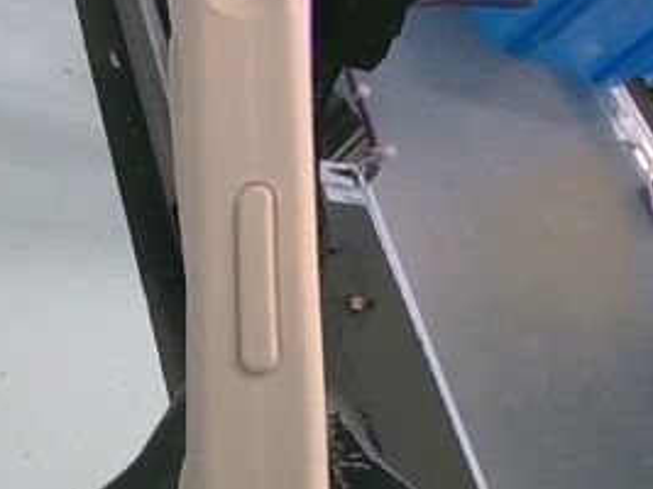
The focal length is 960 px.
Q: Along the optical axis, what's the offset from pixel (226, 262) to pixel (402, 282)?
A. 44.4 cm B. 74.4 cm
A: A
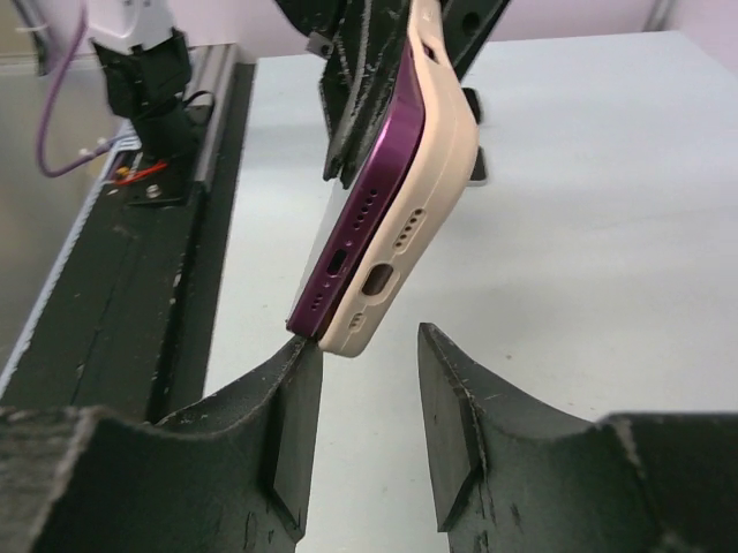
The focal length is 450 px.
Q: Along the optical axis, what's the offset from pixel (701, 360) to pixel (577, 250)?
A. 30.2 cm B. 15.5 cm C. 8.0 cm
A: C
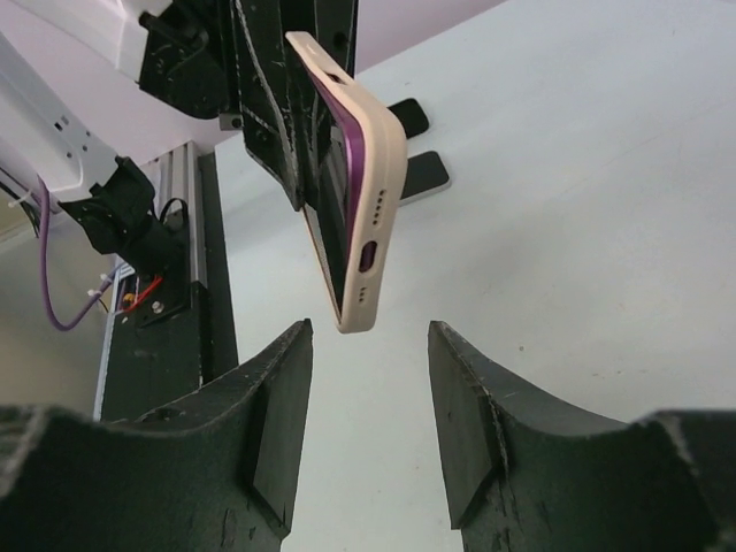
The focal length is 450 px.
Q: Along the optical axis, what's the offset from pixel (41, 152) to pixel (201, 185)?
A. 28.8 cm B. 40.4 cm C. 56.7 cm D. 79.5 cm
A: A
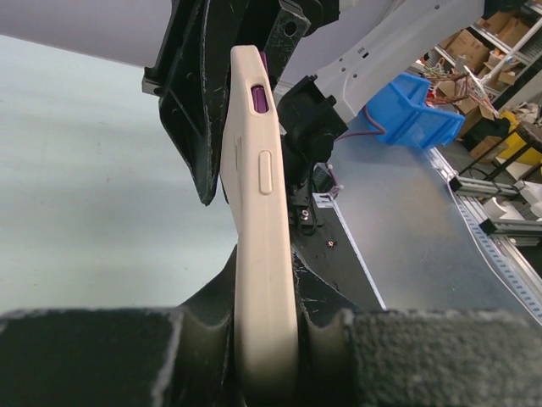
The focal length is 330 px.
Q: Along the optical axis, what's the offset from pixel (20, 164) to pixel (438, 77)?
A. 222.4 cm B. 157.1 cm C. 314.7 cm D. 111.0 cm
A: C
